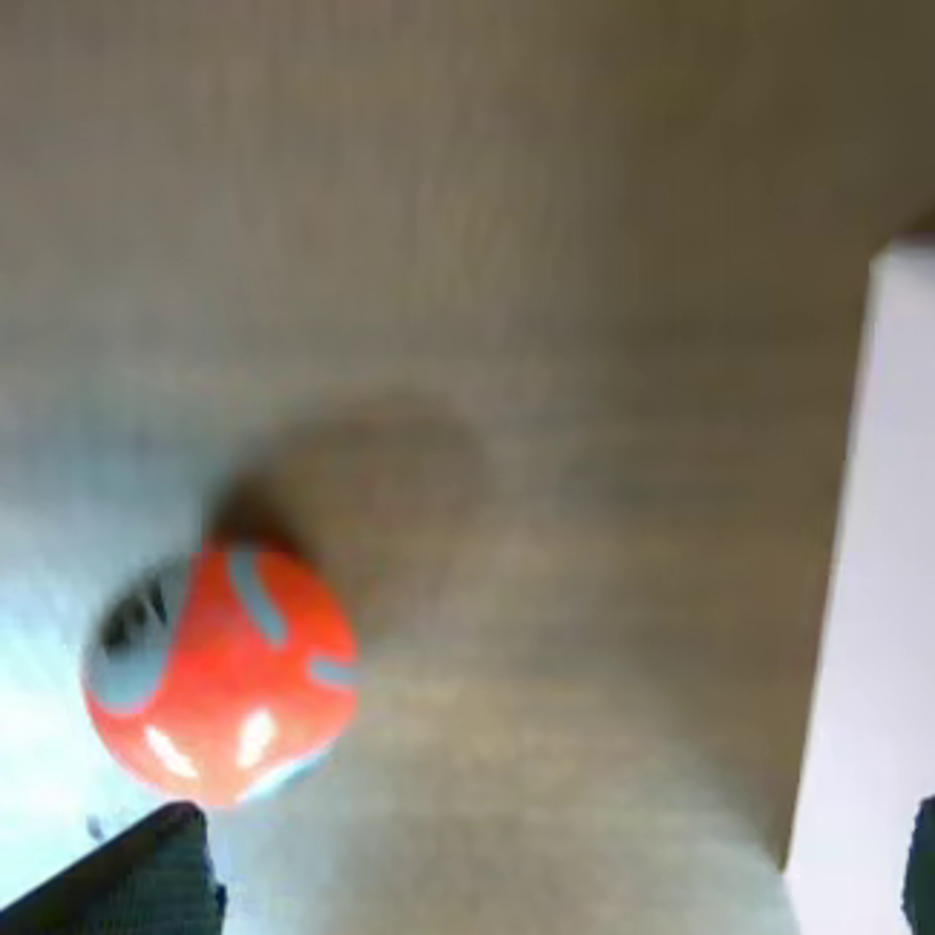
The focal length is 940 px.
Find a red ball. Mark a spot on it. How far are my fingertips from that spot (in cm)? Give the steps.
Where the fingertips would meet: pixel (561, 849), depth ≈ 9.5 cm
Red ball: pixel (220, 700), depth ≈ 19.5 cm
Forward = object depth - fingertip depth = 19.5 - 9.5 = 10.0 cm
Right of the fingertips ≈ -7.3 cm
Down from the fingertips ≈ 0.4 cm
Total distance = √(forward² + right² + down²) = √(10.0² + (-7.3)² + 0.4²) = 12.4 cm
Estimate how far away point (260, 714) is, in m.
0.199
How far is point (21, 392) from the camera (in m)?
0.222
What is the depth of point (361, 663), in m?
0.251
